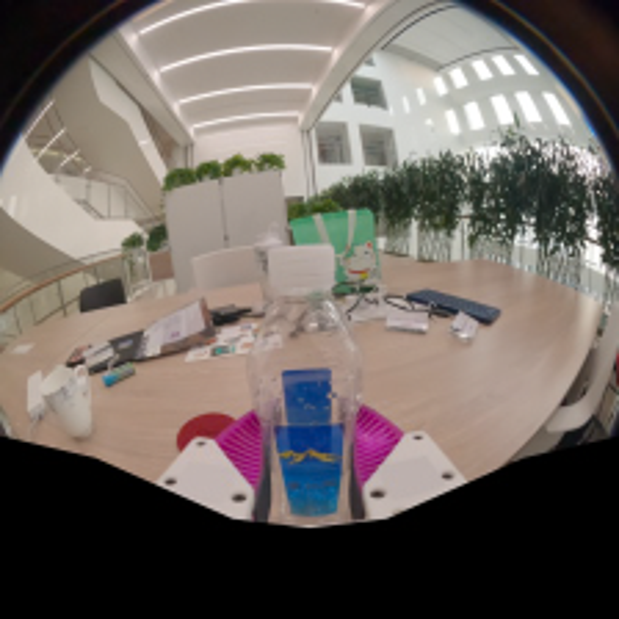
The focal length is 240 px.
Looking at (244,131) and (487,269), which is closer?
(487,269)

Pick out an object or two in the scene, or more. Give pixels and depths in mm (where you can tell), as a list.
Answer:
- white box (297,272)
- wooden table (471,360): 346 mm
- clear plastic bottle (305,388)

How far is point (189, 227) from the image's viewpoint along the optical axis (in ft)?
8.899

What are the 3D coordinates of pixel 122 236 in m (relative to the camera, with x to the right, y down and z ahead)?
(-4.502, -1.721, 4.233)

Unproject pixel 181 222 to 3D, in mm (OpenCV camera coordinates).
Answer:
(-1686, -1111, 2662)

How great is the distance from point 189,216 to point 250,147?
4954 millimetres

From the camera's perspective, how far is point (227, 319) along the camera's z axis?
624 mm

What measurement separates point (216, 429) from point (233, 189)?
120.81 inches

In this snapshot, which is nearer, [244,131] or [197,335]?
[197,335]

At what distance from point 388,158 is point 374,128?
1.073 metres

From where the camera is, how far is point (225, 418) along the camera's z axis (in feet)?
0.924

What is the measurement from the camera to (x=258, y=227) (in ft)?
9.558

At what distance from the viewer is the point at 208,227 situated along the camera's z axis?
2.776 metres

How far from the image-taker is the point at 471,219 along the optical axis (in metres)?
2.275

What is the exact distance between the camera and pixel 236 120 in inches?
220.14

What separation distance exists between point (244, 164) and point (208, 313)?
2.952 metres

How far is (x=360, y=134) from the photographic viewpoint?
18.112ft
